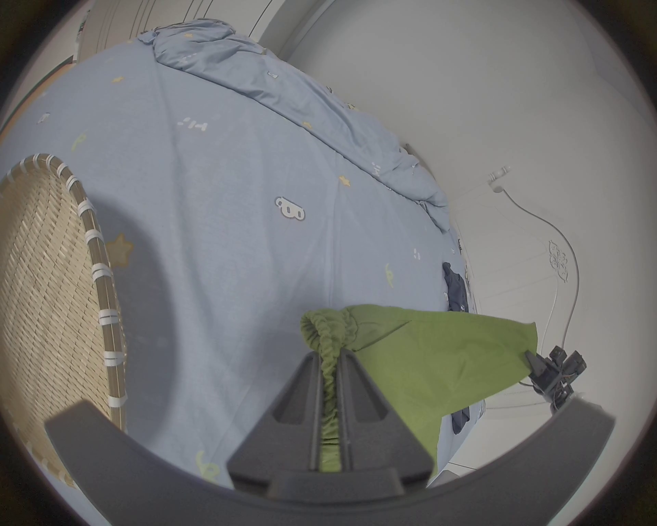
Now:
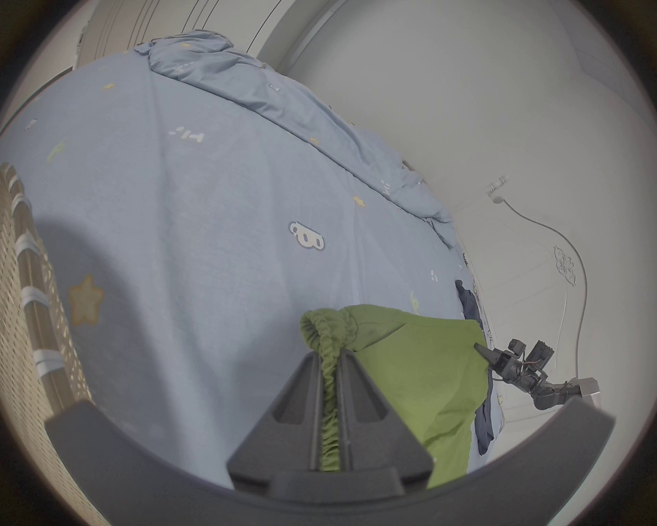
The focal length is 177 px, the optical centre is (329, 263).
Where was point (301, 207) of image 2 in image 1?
[288, 185]
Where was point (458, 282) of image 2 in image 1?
[446, 264]
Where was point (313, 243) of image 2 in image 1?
[295, 215]
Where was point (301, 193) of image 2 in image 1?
[289, 173]
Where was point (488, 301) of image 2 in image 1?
[478, 288]
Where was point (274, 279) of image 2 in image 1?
[259, 240]
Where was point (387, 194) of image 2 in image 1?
[377, 176]
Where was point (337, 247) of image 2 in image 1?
[316, 219]
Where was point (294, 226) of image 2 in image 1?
[279, 200]
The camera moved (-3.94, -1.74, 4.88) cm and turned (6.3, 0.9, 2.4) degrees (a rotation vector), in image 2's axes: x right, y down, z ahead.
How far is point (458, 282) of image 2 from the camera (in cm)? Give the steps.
In image 1: (446, 264)
Lens distortion: too large to triangulate
Depth ≈ 60.5 cm
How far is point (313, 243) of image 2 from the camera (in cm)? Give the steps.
In image 1: (295, 215)
Lens distortion: small
With the camera's turn undone = (295, 215) rotated by (-6.3, -0.9, -2.4) degrees = (291, 237)
Parallax in x = 291 − 313 = -22 px
Pixels from centre = 291 − 329 = -38 px
Depth = (focal length × move right − pixels from centre × move ahead) / parallax = (177 × (-3.94) − (-38) × 4.88) / (-22) = (-697.38 − (-185.44)) / (-22) = -511.94 / (-22) = 23.3 cm
